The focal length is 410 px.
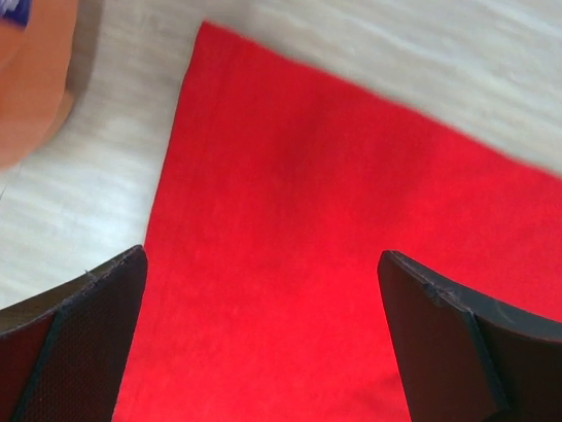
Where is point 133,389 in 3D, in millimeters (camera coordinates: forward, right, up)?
(258, -95, -115)

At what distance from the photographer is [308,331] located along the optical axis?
24.8cm

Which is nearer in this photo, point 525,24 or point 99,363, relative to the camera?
point 99,363

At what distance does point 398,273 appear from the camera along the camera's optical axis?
0.419ft

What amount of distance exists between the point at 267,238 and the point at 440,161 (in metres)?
0.107

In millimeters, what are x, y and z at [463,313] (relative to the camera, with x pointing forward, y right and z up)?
(88, 40, -22)

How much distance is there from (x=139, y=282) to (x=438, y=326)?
0.097 meters

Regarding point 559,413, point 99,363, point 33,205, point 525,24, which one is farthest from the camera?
point 33,205

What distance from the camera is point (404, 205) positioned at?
9.09 inches

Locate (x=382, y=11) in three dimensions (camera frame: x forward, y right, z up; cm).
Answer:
(20.9, 5.3, 10.4)

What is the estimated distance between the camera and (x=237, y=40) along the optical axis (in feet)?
0.699

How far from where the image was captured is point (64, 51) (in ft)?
0.589

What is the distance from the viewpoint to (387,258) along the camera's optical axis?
141 millimetres

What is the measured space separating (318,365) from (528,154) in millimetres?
174

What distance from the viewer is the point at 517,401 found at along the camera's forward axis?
0.228 feet

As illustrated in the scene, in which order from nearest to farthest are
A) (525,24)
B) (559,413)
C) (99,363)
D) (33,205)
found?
(559,413) < (99,363) < (525,24) < (33,205)

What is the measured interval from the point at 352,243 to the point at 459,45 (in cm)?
12.1

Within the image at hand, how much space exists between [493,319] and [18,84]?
0.181 metres

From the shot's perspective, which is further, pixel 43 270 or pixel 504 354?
pixel 43 270

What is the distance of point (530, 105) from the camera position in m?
0.218

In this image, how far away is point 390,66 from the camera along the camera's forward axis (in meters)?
0.215

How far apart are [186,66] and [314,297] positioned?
0.151m

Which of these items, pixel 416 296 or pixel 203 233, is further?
pixel 203 233
